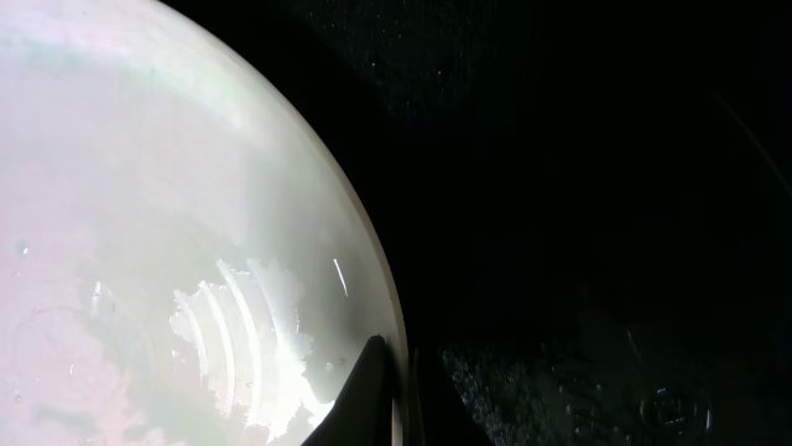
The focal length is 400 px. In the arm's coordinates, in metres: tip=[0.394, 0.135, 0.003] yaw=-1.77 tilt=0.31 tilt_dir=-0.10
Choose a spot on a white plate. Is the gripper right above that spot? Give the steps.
White plate: at (199, 297)
Where the gripper would land: (391, 369)
Error right in the image ~ -0.050 m
Error up in the image ~ 0.013 m
Image right, in the arm's axes = (cos(yaw), sin(yaw)) = (cos(-1.77), sin(-1.77)) = (-0.198, -0.980)
Image up, in the arm's axes = (-sin(yaw), cos(yaw)) = (0.980, -0.198)
Move = error right * image right + error up * image up = -0.050 * (-0.198, -0.980) + 0.013 * (0.980, -0.198) = (0.023, 0.046) m
Target = tip + move = (0.394, 0.135) + (0.023, 0.046) = (0.417, 0.181) m
Distance to move = sqrt(0.023**2 + 0.046**2) = 0.051 m
Lined up (within 0.02 m)? 0.051 >= 0.02, so no
